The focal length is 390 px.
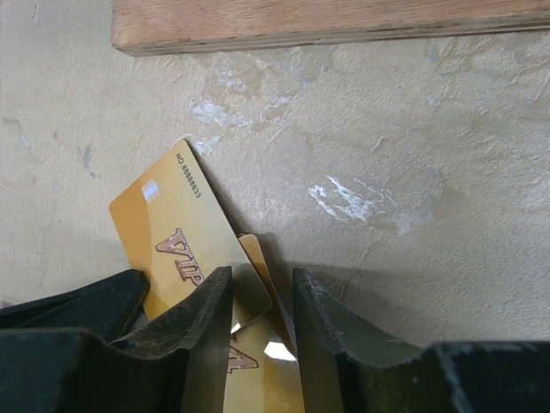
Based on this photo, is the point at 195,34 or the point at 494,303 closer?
the point at 494,303

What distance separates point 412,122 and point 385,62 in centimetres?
2.4

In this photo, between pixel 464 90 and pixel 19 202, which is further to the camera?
pixel 19 202

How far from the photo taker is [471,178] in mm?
127

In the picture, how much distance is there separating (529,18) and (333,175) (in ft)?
0.246

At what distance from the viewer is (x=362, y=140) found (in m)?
0.141

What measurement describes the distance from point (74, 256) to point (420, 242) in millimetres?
177

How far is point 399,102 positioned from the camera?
136mm

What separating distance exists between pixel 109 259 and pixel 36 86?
0.111m

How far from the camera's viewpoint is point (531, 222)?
0.394 ft

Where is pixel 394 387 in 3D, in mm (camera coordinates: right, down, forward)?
(12, 18, 38)

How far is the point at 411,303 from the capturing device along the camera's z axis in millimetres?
136

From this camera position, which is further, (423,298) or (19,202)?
(19,202)

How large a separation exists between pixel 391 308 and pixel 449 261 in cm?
2.6

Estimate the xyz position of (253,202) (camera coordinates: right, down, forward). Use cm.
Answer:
(-0.9, -0.1, 16.1)

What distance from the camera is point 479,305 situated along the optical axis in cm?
12.7

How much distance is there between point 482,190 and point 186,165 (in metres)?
0.117

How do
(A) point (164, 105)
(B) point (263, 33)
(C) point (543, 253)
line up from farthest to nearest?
1. (A) point (164, 105)
2. (B) point (263, 33)
3. (C) point (543, 253)

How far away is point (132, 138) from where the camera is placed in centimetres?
18.8

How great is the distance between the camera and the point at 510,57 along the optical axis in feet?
0.398

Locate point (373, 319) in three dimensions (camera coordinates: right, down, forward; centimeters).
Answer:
(3.6, 4.1, 14.1)

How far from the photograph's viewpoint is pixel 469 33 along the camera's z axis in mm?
124

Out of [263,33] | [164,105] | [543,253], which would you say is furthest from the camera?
[164,105]
